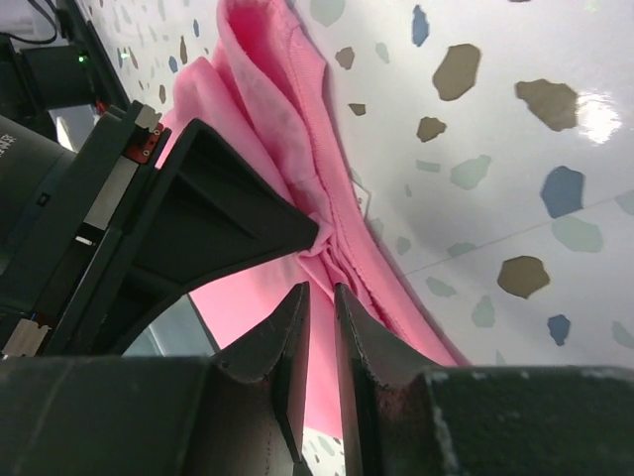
<question>Estimate how far from the lens point (130, 188) is. [m]</question>
<answer>0.138 metres.</answer>
<question>Distance of point (551, 67) from camera < 0.18 metres? Yes or no?</question>
<answer>Yes.</answer>
<question>So how far away from us is point (479, 175) in this picture? [m]</question>
<answer>0.131 metres.</answer>
<question>At what distance from the camera does point (411, 310) appear? [m]</question>
<answer>0.177 metres.</answer>
<question>In this image, is point (178, 192) over 0.06 metres away from the camera? Yes or no?</question>
<answer>Yes.</answer>
